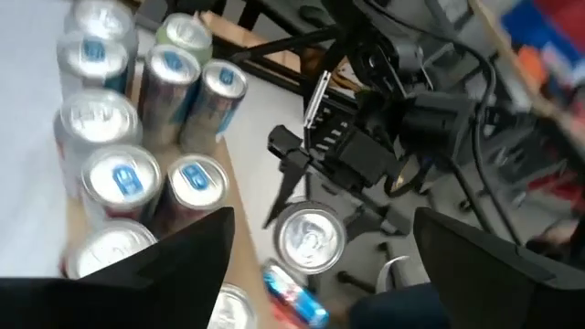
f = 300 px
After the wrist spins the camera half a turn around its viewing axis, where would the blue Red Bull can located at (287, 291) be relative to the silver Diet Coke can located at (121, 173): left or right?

left

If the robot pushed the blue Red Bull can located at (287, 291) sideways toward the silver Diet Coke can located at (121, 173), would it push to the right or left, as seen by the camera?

left

